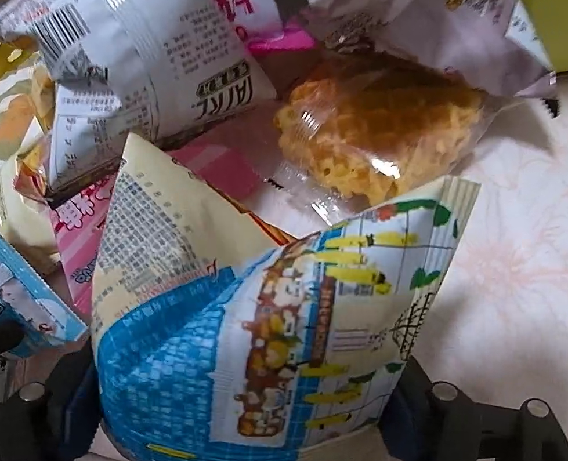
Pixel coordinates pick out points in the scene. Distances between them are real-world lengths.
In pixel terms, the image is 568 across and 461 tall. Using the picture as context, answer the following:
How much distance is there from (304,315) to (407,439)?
1.69 inches

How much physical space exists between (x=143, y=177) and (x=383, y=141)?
10.3 cm

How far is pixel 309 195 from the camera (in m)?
0.159

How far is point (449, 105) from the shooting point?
0.459ft

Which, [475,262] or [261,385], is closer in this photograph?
[261,385]

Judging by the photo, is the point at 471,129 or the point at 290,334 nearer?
the point at 290,334

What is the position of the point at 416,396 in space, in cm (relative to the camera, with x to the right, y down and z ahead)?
(3.4, 4.0, 7.6)

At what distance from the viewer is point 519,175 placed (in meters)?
0.124

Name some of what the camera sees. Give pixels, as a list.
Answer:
- clear noodle pack [374,127]
- cream-and-blue bag [264,312]

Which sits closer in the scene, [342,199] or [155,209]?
[155,209]

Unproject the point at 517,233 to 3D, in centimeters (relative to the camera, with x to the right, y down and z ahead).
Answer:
(9.2, 0.2, 11.8)

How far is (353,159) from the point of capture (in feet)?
0.475

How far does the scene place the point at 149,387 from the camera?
0.210ft

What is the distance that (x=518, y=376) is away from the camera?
0.103 m

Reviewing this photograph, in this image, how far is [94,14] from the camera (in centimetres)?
10.7

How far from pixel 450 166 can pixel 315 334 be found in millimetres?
110

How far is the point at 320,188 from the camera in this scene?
157mm

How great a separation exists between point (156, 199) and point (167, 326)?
1.10 inches
